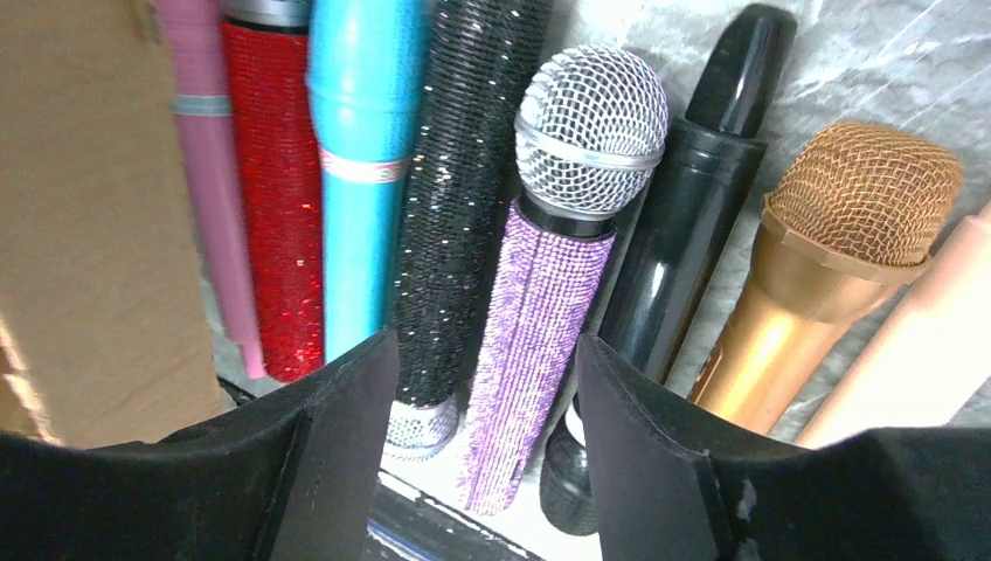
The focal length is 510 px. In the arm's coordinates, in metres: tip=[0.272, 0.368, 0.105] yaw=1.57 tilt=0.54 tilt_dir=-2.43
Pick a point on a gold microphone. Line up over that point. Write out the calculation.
Gold microphone: at (858, 205)
Where the gripper would land: (538, 272)
Error right in the image ≈ 0.095 m
Error up in the image ≈ 0.039 m
Image right, in the arm's axes = (cos(yaw), sin(yaw)) = (cos(1.57), sin(1.57)) = (0.001, 1.000)
Image up, in the arm's axes = (-sin(yaw), cos(yaw)) = (-1.000, 0.001)
Move = error right × image right + error up × image up = 0.095 × (0.001, 1.000) + 0.039 × (-1.000, 0.001) = (-0.039, 0.095) m
Target = tip + move = (0.272, 0.368) + (-0.039, 0.095) = (0.233, 0.463) m
Length of the move = √((-0.039)² + 0.095²) = 0.103 m
Lined up already (within 0.02 m)? 0.103 ≥ 0.02, so no
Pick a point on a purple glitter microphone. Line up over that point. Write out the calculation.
Purple glitter microphone: at (593, 110)
Where the gripper would land: (538, 272)
Error right in the image ≈ 0.018 m
Error up in the image ≈ 0.061 m
Image right, in the arm's axes = (cos(yaw), sin(yaw)) = (cos(1.57), sin(1.57)) = (0.001, 1.000)
Image up, in the arm's axes = (-sin(yaw), cos(yaw)) = (-1.000, 0.001)
Move = error right × image right + error up × image up = 0.018 × (0.001, 1.000) + 0.061 × (-1.000, 0.001) = (-0.061, 0.018) m
Target = tip + move = (0.272, 0.368) + (-0.061, 0.018) = (0.211, 0.386) m
Length of the move = √((-0.061)² + 0.018²) = 0.064 m
Lined up already (within 0.02 m)? 0.064 ≥ 0.02, so no
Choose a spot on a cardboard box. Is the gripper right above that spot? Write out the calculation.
Cardboard box: at (108, 382)
Where the gripper would land: (538, 272)
Error right in the image ≈ -0.137 m
Error up in the image ≈ -0.032 m
Image right, in the arm's axes = (cos(yaw), sin(yaw)) = (cos(1.57), sin(1.57)) = (0.001, 1.000)
Image up, in the arm's axes = (-sin(yaw), cos(yaw)) = (-1.000, 0.001)
Move = error right × image right + error up × image up = -0.137 × (0.001, 1.000) + (-0.032) × (-1.000, 0.001) = (0.032, -0.137) m
Target = tip + move = (0.272, 0.368) + (0.032, -0.137) = (0.304, 0.231) m
Length of the move = √(0.032² + (-0.137)²) = 0.141 m
Lined up (within 0.02 m)? 0.141 ≥ 0.02, so no
